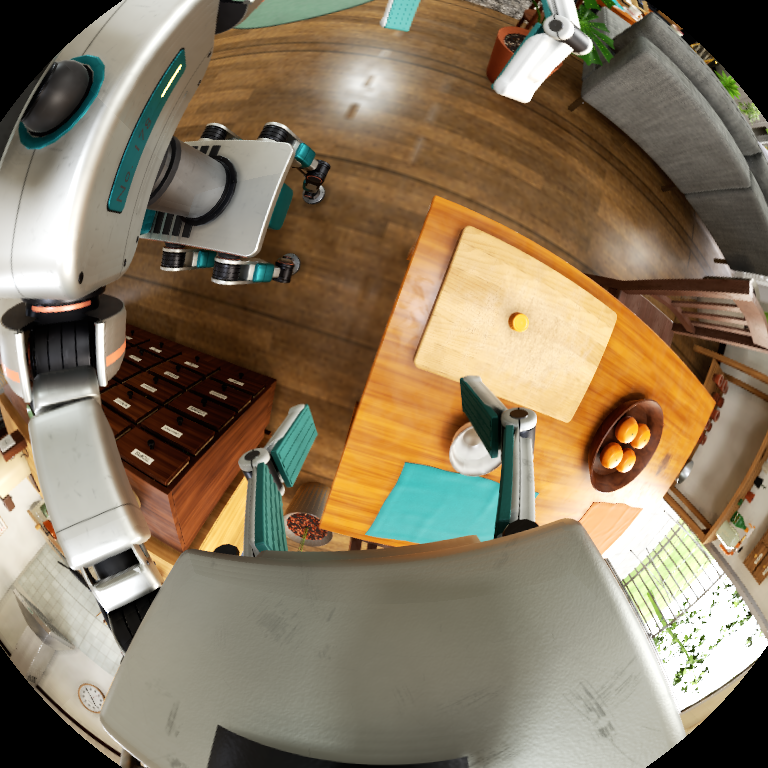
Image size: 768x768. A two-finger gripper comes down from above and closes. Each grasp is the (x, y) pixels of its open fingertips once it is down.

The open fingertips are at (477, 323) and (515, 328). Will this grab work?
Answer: No

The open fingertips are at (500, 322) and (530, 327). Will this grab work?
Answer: Yes

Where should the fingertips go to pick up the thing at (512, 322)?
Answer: [[512, 335], [520, 306]]

